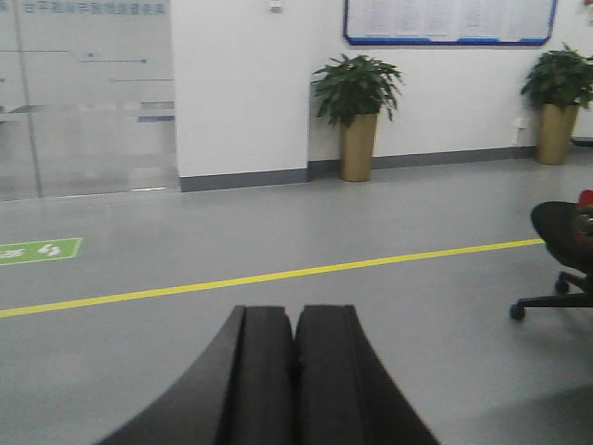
Guess how far point <389, 333> is from the lens. 6.2 feet
How far off is point <258, 19> from whoever took this picture? 10.8 feet
So how far is point <384, 46> from point <414, 75>? 1.3 feet
Need depth of point <384, 46> from the camera. 12.6 feet
which is nearer, point <414, 75> or point <299, 283> point <299, 283>
